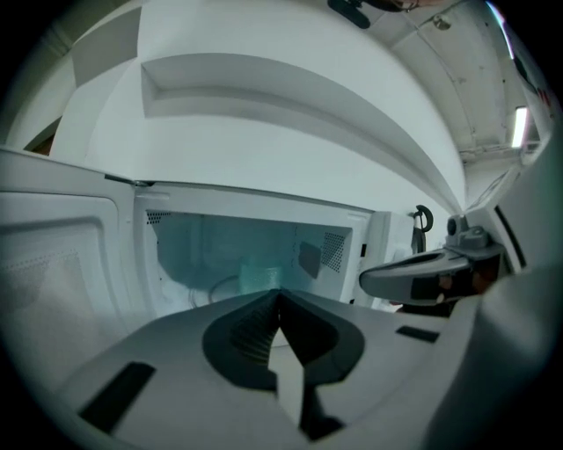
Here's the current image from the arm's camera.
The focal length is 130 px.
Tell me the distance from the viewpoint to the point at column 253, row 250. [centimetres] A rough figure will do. 41 cm, roughly.
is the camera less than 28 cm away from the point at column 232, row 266 no
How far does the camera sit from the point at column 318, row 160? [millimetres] Maybe 474 mm.
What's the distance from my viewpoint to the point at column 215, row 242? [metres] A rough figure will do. Estimated at 0.37 m.
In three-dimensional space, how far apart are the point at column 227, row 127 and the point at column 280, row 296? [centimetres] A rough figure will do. Around 51 cm.
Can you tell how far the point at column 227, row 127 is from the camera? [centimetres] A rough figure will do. That's 37 cm.
